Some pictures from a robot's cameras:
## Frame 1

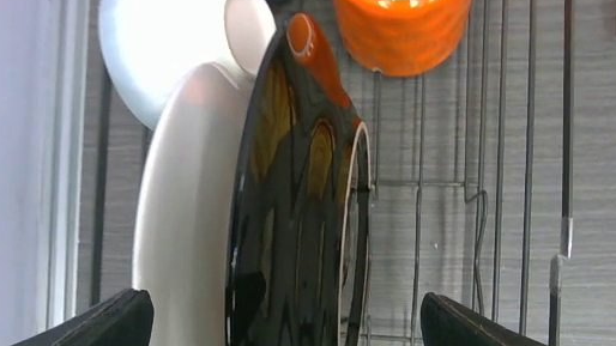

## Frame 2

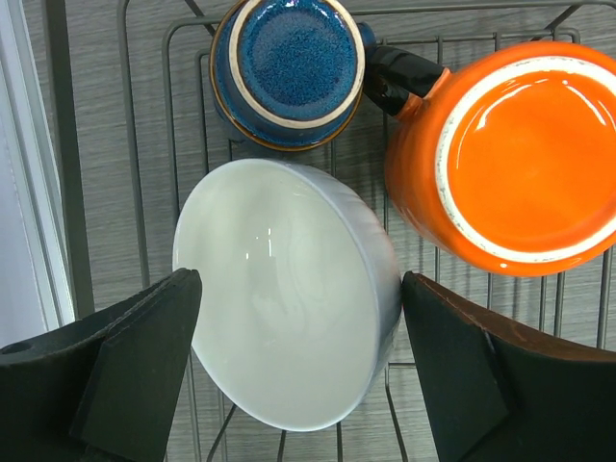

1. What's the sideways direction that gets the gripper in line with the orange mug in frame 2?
Right
